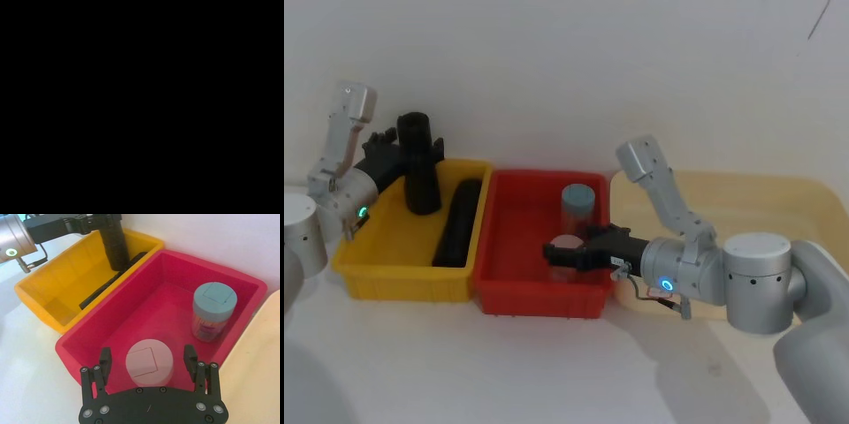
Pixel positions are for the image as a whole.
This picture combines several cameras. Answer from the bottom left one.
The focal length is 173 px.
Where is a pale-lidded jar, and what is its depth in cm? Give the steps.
Pixel: (148, 363)
Opposite edges: (125, 362), (173, 362)
Size in pixels = 173 - 125 = 48 px
True size: about 4.9 cm
Distance = focal length * true size / size in pixels = 173 * 4.9 / 48 = 17.7 cm
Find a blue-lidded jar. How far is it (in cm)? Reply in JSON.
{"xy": [213, 307], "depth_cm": 20.3}
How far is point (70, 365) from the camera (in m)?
0.206
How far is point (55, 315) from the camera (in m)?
0.358
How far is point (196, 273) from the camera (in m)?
0.286
